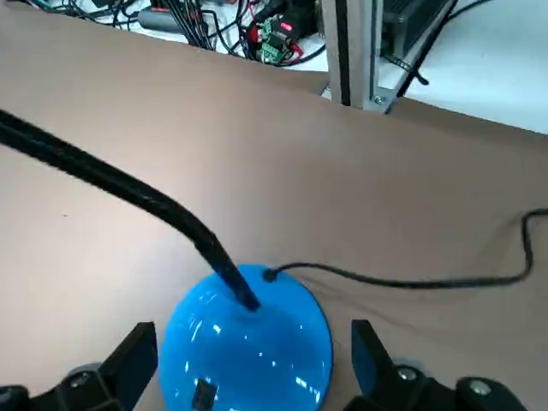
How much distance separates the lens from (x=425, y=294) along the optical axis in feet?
0.827

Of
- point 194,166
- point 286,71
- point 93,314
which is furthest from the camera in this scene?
point 286,71

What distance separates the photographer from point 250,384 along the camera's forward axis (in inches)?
9.23

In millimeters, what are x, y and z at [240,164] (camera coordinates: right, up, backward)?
(-37, 45, -351)

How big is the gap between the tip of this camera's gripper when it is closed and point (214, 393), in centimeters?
11.7

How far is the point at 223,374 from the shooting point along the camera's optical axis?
24.0cm

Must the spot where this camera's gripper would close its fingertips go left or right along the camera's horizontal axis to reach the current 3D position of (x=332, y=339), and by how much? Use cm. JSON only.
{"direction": "right", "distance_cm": 5.2}

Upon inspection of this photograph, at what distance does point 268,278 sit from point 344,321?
0.223ft

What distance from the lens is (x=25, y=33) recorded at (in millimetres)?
615

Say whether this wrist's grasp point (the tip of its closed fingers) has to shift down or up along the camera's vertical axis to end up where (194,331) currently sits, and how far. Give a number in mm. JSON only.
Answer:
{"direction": "down", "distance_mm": 44}

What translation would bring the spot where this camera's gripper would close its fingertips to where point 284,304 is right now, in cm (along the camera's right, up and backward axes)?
(1.6, -2.1, -10.3)

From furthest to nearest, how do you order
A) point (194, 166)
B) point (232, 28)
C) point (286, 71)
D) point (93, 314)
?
point (232, 28) → point (286, 71) → point (194, 166) → point (93, 314)

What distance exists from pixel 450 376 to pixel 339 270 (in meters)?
0.105

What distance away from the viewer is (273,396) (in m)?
0.229

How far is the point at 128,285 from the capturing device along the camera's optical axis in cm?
31.1

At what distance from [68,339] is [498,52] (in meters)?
0.526

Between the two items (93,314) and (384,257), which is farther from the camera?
(93,314)

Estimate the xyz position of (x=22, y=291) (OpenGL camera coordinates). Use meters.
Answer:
(-0.257, -0.086, -0.335)

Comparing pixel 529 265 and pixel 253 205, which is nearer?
pixel 529 265

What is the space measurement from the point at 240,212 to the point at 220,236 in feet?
0.098

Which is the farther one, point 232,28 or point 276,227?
point 232,28

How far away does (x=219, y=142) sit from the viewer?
1.225 ft

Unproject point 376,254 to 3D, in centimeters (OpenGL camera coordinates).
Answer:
(8.4, -4.0, -27.4)

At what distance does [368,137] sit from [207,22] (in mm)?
349

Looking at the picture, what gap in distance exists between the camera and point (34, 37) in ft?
1.966

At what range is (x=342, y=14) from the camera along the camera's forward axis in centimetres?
26.7
